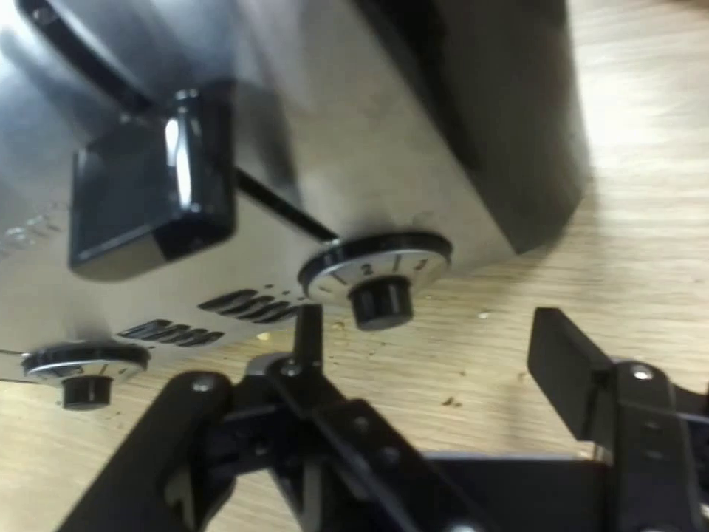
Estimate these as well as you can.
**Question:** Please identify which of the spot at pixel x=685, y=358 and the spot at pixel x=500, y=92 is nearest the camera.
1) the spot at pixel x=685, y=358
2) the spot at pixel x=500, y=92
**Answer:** 2

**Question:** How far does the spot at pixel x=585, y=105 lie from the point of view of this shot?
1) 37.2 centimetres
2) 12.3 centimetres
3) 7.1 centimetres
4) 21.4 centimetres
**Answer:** 4

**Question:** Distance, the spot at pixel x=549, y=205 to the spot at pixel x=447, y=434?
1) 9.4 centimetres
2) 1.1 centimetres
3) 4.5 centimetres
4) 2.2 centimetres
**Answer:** 1

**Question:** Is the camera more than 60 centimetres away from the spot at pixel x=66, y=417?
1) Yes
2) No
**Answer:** 2

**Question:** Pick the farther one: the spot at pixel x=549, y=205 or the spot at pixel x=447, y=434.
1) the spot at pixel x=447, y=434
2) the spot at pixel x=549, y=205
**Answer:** 1

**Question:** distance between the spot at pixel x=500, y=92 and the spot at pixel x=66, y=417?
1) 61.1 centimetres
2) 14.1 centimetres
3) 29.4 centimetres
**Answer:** 3

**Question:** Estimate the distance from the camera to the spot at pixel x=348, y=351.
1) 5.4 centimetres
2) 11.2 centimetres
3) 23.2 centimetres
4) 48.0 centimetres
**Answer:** 3

